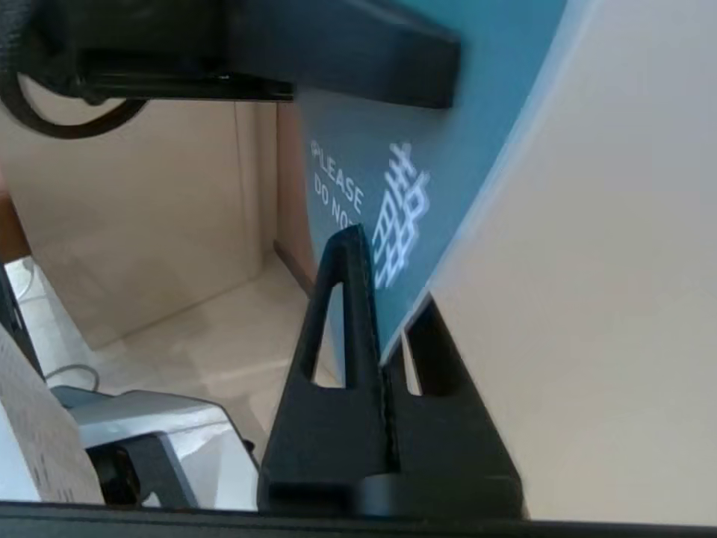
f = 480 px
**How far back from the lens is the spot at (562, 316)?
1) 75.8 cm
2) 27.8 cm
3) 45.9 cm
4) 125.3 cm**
3

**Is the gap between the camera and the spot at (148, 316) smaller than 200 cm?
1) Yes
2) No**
1

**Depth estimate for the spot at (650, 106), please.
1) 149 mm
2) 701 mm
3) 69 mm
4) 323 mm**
4

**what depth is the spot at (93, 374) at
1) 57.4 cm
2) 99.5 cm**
2

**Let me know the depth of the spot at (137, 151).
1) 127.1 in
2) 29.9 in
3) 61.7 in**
2

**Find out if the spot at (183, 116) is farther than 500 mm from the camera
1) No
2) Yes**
2

